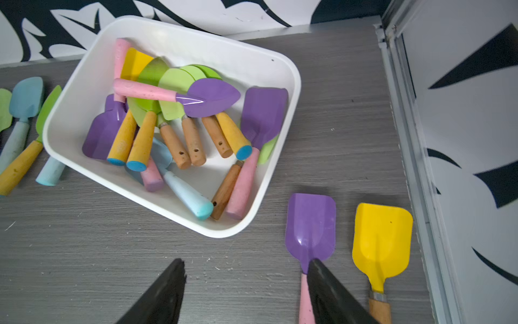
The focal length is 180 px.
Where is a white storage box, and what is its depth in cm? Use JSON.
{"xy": [84, 84], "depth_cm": 30.7}
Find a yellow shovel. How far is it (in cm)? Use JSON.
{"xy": [382, 235], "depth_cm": 23.3}
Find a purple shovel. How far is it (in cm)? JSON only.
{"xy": [311, 224], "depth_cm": 24.3}
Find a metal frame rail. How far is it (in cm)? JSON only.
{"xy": [398, 112], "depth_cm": 29.8}
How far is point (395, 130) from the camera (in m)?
0.287
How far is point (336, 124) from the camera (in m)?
0.298
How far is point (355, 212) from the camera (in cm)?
26.5
